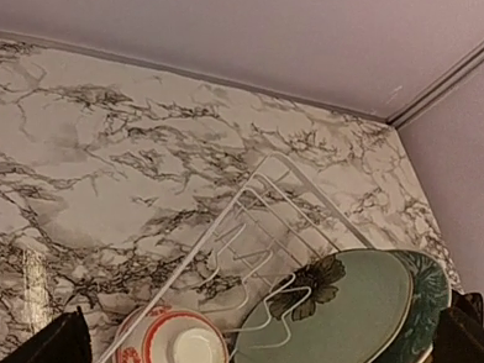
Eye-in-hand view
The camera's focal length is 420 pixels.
Depth-wise, along the approach, the small red-patterned bowl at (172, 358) lies in front of the fingers by 128 millimeters.
To aim the arm at the small red-patterned bowl, jog it 69 millimeters to the left and 209 millimeters down.
